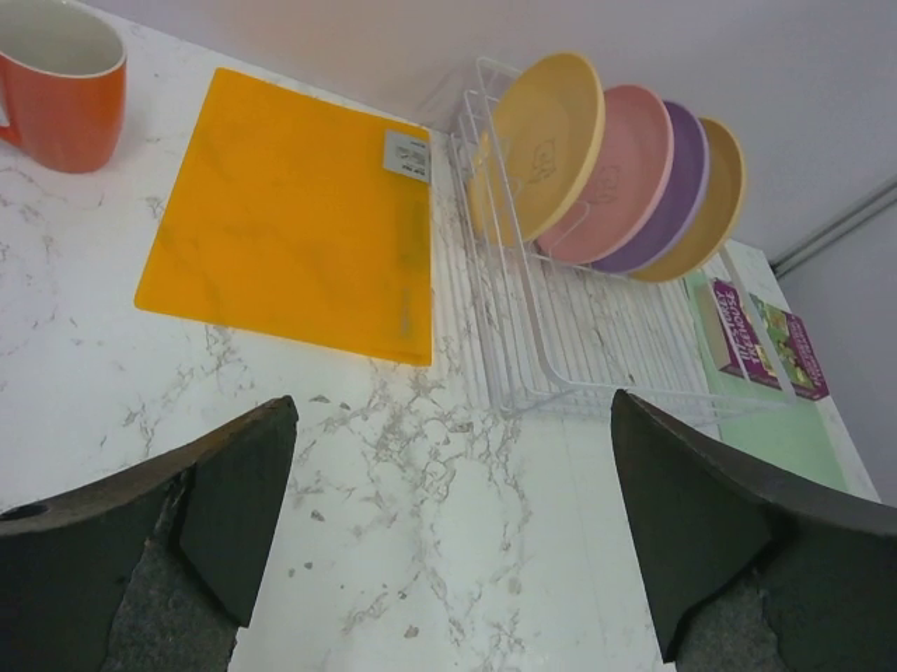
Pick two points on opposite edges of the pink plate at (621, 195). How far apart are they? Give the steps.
True span ≈ 18.4 cm
Opposite edges: (578, 262), (656, 95)
Span in the image = √((656 − 578)² + (262 − 95)²) = 184 px
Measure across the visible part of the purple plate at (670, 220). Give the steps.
True span ≈ 16.6 cm
Opposite edges: (630, 270), (697, 120)
Span in the image = √((697 − 630)² + (270 − 120)²) = 164 px
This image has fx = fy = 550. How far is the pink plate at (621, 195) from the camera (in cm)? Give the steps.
Distance = focal length × true span ÷ span in the image = 550 × 18.4 ÷ 184 = 55.0 cm
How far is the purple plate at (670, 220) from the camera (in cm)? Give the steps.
Distance = focal length × true span ÷ span in the image = 550 × 16.6 ÷ 164 = 55.7 cm
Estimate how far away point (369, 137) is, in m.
0.614
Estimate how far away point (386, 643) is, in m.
0.370
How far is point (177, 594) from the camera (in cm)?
8.7
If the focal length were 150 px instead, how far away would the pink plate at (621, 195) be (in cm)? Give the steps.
Distance = focal length × true span ÷ span in the image = 150 × 18.4 ÷ 184 = 15.0 cm
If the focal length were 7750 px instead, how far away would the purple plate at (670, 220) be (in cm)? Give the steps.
Distance = focal length × true span ÷ span in the image = 7750 × 16.6 ÷ 164 = 784.5 cm
